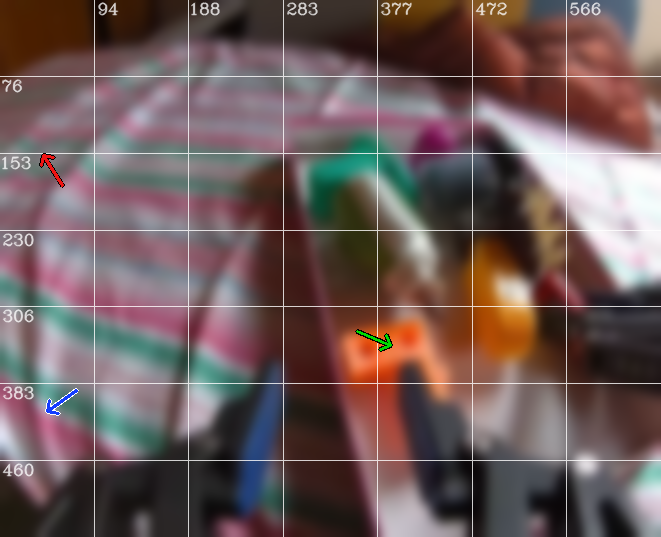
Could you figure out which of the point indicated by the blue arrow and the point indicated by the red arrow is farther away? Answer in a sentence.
Given the point indicated by the blue arrow and the point indicated by the red arrow, the farther one from the lens is the point indicated by the red arrow.

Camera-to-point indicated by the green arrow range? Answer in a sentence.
The point indicated by the green arrow sits 0.162 meters from the camera.

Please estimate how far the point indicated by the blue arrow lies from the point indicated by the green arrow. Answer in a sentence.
The point indicated by the green arrow lies at a distance from the point indicated by the blue arrow of about 0.181 meters.

